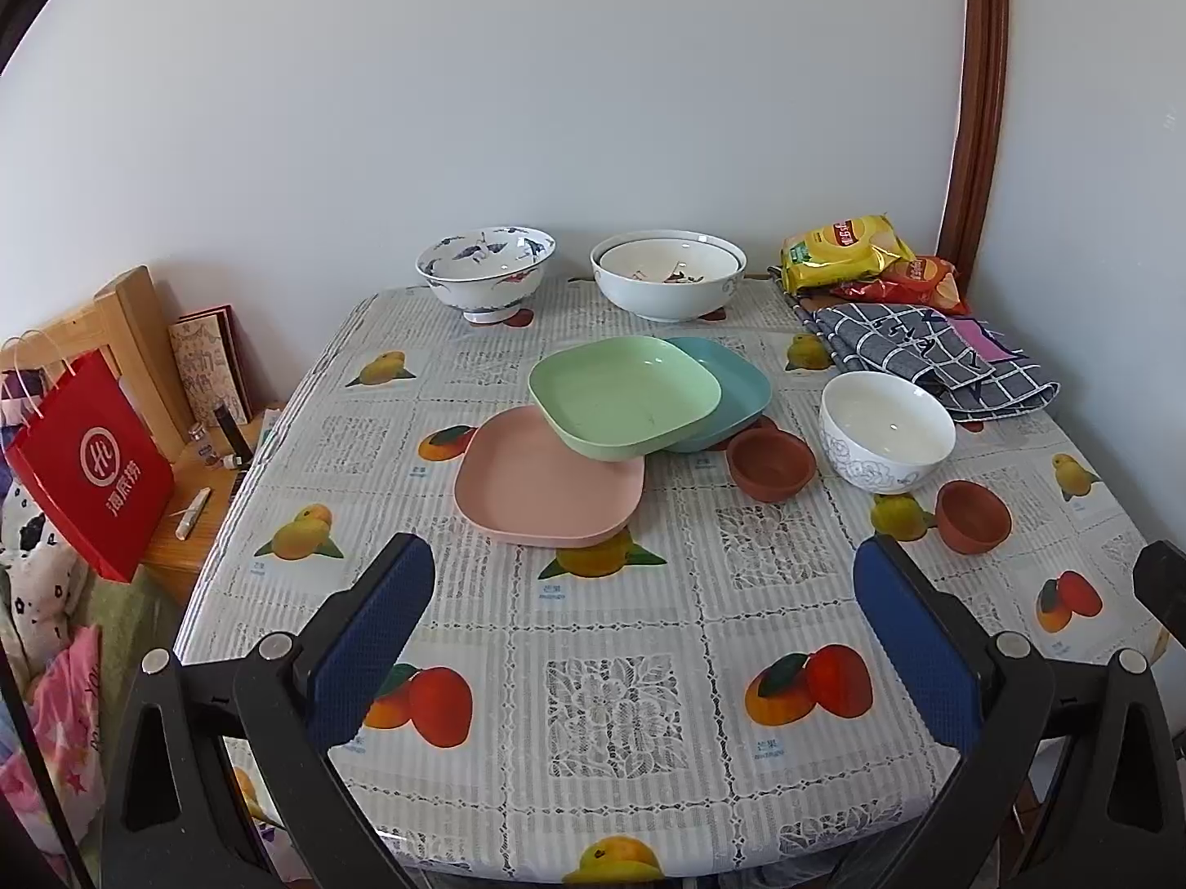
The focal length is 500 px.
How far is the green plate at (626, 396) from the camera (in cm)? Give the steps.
Physical size ≈ 14.5 cm
Edges: (545, 418), (711, 372)
Size in pixels = √((711 − 545)² + (418 − 372)²) = 172 px
Depth = focal length × physical size ÷ size in pixels = 500 × 14.5 ÷ 172 = 42.2 cm
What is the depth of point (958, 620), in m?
0.072
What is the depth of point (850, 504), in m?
0.385
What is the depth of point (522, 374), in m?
0.522
